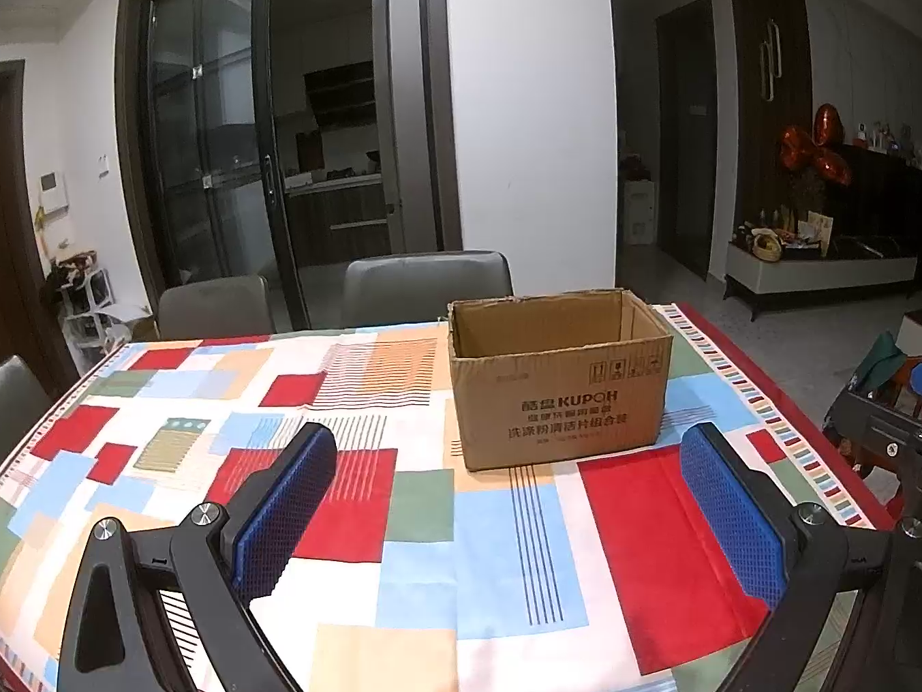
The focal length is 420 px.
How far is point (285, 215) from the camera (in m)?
1.533
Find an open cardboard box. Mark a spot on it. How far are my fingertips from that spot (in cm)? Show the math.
Where the fingertips would meet: at (507, 416), depth ≈ 13.1 cm
Open cardboard box: at (559, 389), depth ≈ 41.8 cm
Ahead = object depth − fingertip depth = 41.8 − 13.1 = 28.7 cm
Right of the fingertips ≈ 5.2 cm
Down from the fingertips ≈ 4.9 cm
Straight-line distance = √(ahead² + right² + down²) = √(28.7² + 5.2² + 4.9²) = 29.6 cm
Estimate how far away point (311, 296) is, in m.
2.886
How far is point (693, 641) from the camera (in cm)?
24.1
